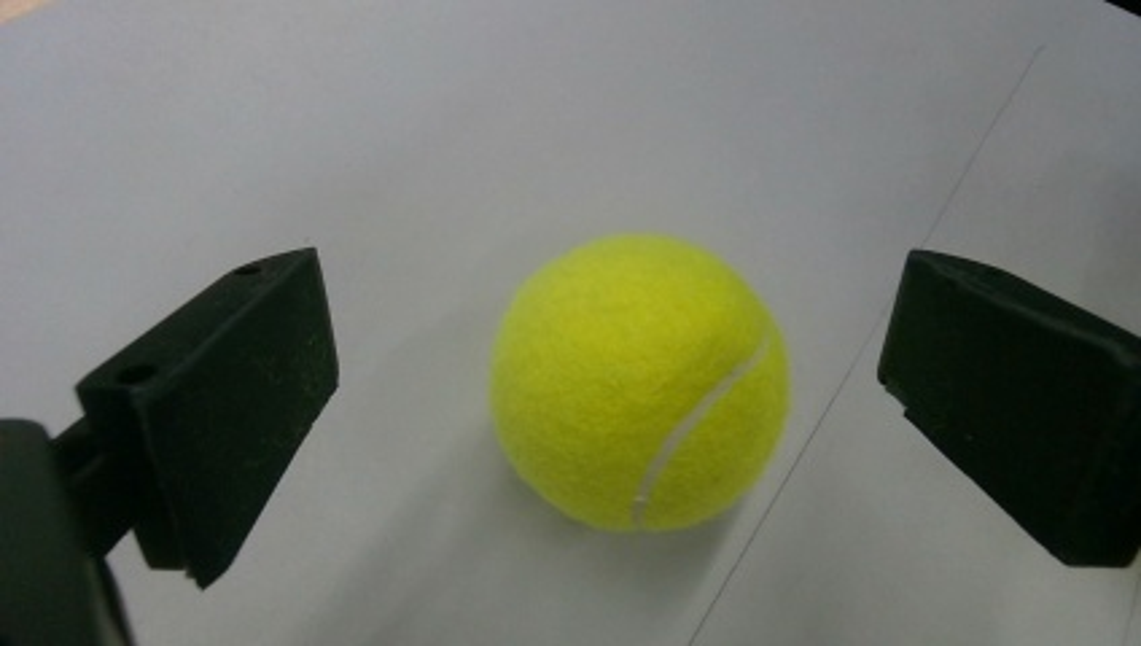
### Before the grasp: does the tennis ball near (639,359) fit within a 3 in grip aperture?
Yes

